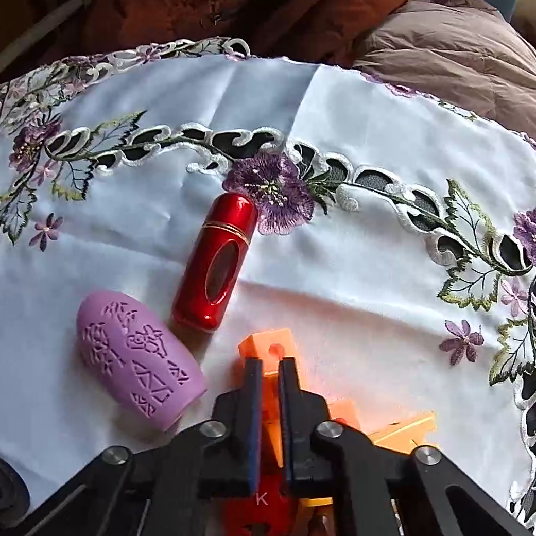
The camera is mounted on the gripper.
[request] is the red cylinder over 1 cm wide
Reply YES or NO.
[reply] YES
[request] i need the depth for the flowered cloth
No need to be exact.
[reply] 17 cm
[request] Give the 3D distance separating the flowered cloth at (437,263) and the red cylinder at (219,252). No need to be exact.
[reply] 13 cm
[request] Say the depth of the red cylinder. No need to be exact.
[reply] 15 cm
